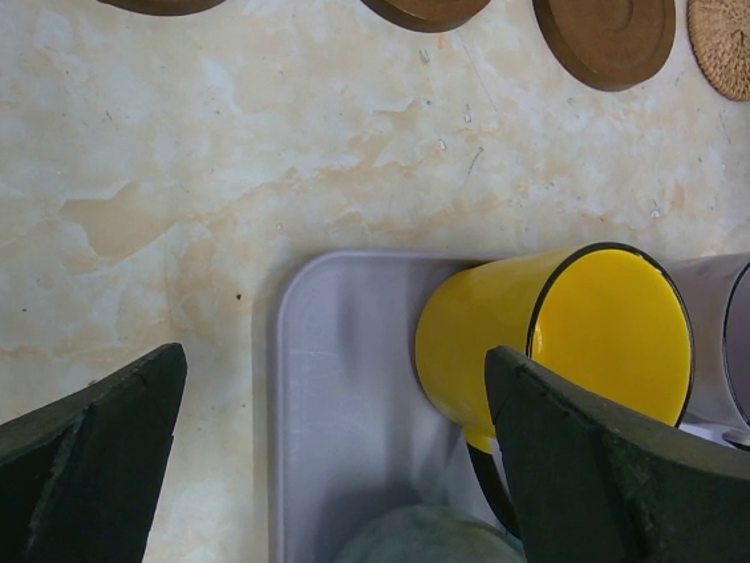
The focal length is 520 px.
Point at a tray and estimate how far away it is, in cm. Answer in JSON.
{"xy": [365, 448], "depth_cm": 24.6}
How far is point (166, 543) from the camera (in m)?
0.212
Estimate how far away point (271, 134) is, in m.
0.238
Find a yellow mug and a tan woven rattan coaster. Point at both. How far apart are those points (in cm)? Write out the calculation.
Yellow mug: pixel (595, 311), depth: about 24.0 cm
Tan woven rattan coaster: pixel (718, 0), depth: about 36.4 cm
Gap across the image: about 26.3 cm
Depth gap = 36.4 - 24.0 = 12.4 cm
Distance = sqrt(gap across the image^2 + depth gap^2) = sqrt(26.3^2 + 12.4^2) = 29.1 cm
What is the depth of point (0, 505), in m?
0.070
